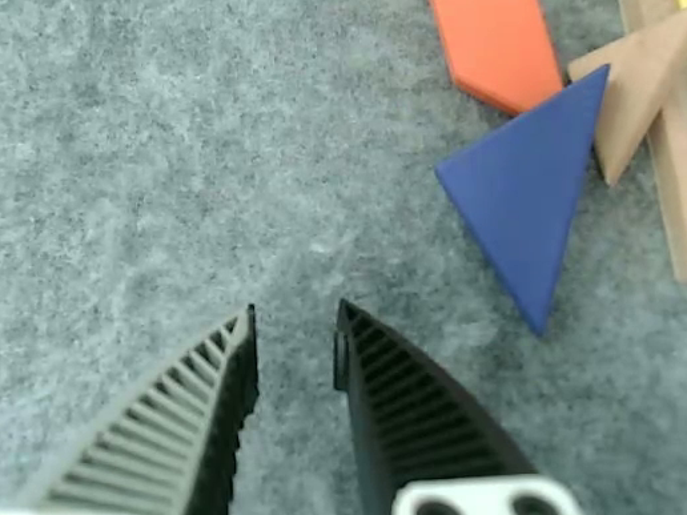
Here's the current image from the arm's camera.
viewer distance to the wood-coloured triangle located at (639, 73) ... 15 cm
estimated 3D distance, the dark blue triangle located at (533, 185) to the orange parallelogram located at (487, 7) ... 5 cm
the orange parallelogram located at (487, 7) camera range ... 16 cm
